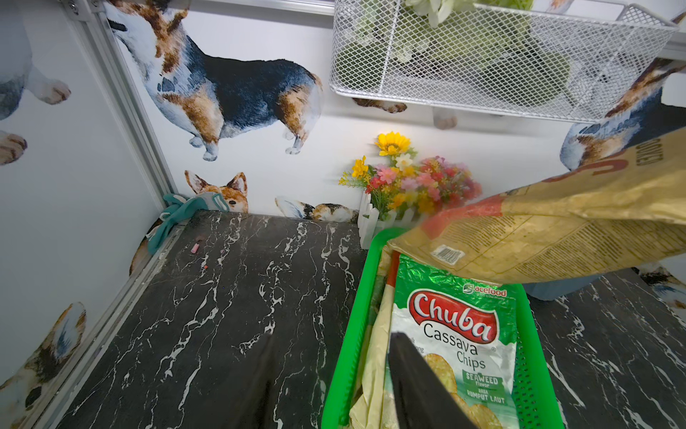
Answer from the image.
Query: do i go right to grab the basket @ <532, 389>?
[A] No
[B] Yes
Result: [B] Yes
Query: If the hand keeps moving straight where it points, how far until the fingertips are level with the basket @ <532, 389>?
[A] 36.7 cm
[B] 16.5 cm
[C] 11.1 cm
[D] 24.6 cm
Result: [C] 11.1 cm
